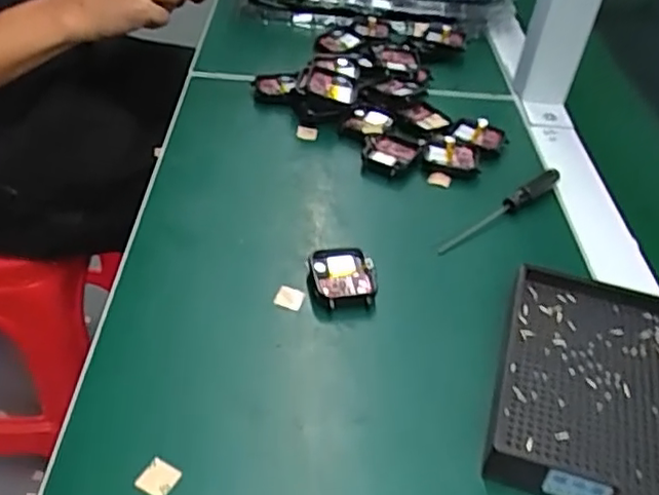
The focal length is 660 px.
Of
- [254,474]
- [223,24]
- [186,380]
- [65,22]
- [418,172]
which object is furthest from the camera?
[223,24]

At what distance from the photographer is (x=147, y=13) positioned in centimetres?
69.1

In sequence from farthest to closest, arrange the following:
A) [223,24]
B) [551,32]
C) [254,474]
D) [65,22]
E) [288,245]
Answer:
[223,24], [65,22], [551,32], [288,245], [254,474]

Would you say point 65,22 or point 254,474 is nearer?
point 254,474

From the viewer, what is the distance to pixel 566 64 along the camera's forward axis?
1.913 ft

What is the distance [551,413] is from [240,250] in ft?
0.70

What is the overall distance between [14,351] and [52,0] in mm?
779

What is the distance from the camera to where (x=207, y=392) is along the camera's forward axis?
1.124 ft

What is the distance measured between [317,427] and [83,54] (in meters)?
0.61

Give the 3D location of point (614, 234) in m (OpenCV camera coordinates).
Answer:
(0.259, -0.012, 0.599)

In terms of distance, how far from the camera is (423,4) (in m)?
0.70

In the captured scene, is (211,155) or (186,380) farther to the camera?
(211,155)

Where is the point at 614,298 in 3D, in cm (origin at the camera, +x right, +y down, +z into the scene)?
(16.7, 3.0, 38.8)

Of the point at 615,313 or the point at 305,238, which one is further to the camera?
the point at 305,238

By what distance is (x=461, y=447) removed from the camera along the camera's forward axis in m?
0.32

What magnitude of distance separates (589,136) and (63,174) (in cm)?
58.3

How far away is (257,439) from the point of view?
324 millimetres

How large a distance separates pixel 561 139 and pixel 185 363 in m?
0.38

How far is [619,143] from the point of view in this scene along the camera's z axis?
2.077 feet

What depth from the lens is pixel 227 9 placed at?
2.458 ft

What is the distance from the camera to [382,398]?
0.35m

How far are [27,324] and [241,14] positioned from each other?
492 millimetres

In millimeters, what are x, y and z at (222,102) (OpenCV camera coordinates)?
(-93, -127, 575)
